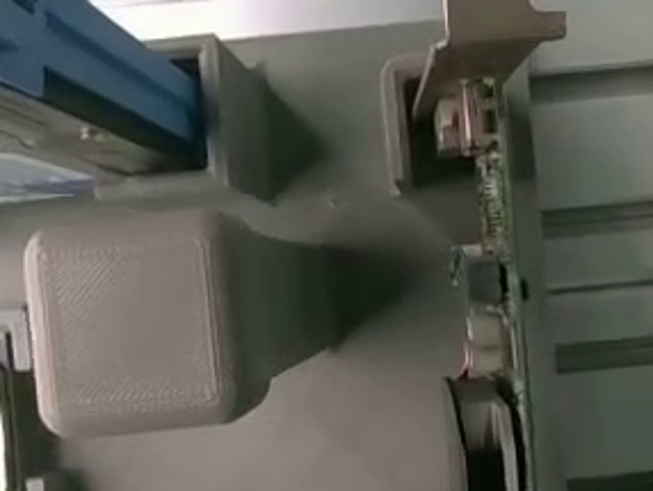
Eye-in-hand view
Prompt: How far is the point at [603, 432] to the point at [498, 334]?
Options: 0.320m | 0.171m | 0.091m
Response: 0.091m

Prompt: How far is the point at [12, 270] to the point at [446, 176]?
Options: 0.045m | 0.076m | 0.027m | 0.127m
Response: 0.127m

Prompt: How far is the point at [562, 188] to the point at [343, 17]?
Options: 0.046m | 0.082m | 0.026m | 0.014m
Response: 0.082m

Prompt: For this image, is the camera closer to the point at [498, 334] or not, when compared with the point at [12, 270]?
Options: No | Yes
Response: Yes

